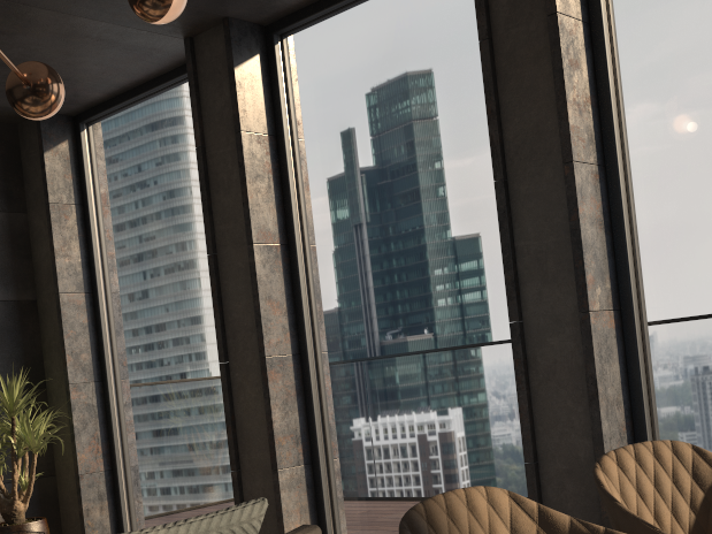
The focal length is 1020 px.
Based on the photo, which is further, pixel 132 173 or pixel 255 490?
pixel 132 173

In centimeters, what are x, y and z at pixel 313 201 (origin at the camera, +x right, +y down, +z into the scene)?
(-23, -34, 552)

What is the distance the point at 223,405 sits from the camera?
556 cm

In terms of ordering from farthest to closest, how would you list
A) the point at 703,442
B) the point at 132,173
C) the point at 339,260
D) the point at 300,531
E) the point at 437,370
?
1. the point at 132,173
2. the point at 339,260
3. the point at 437,370
4. the point at 703,442
5. the point at 300,531

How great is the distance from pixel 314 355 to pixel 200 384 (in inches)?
39.4

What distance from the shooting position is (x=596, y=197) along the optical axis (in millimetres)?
4242

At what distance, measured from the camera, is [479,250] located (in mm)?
4797

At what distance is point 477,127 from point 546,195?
697mm

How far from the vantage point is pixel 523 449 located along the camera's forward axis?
4.26m

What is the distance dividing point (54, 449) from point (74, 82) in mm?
2419

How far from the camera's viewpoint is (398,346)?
5.12 m

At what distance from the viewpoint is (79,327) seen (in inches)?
265

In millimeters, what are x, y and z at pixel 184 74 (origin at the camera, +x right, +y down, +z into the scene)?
(-1020, -1135, 6186)

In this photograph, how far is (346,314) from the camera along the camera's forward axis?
535 centimetres

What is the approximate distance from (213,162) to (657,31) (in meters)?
2.47

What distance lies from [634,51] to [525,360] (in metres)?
1.34

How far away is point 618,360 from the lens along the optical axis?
13.8ft

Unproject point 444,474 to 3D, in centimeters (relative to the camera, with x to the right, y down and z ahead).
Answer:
(44, 102, 491)

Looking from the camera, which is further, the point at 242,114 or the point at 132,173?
the point at 132,173

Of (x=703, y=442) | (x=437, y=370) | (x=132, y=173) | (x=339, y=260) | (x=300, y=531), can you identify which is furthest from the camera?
(x=132, y=173)

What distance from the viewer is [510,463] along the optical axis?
4660mm

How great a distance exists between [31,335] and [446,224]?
3310 mm

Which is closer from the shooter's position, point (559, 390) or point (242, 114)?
point (559, 390)
